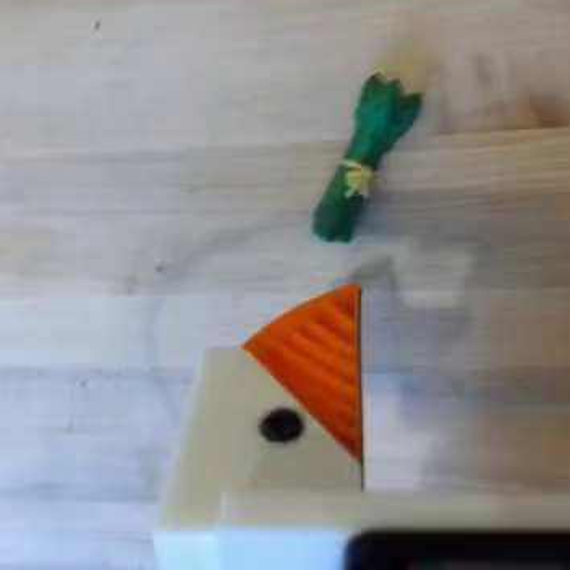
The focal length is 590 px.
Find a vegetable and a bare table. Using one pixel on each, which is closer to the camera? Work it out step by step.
Vegetable: at (365, 159), depth ~ 33.1 cm
Bare table: at (39, 180), depth ~ 37.6 cm
Compare the depths: 33.1 < 37.6
Answer: vegetable
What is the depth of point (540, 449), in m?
0.345
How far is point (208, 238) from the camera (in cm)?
36.5
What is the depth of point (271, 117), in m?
0.357
